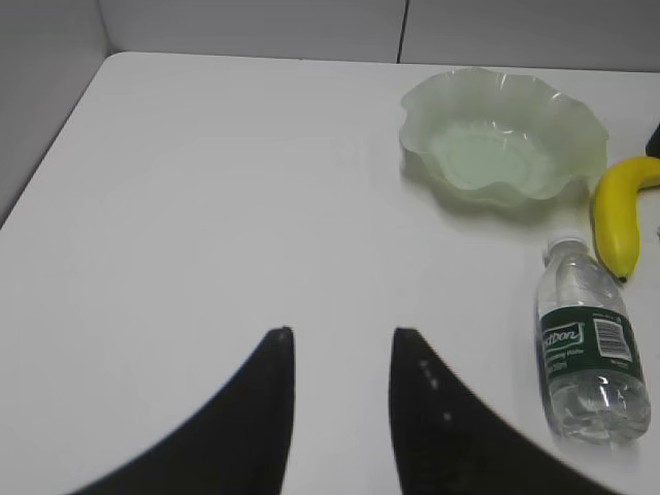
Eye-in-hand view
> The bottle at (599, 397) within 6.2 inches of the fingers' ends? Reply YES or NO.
NO
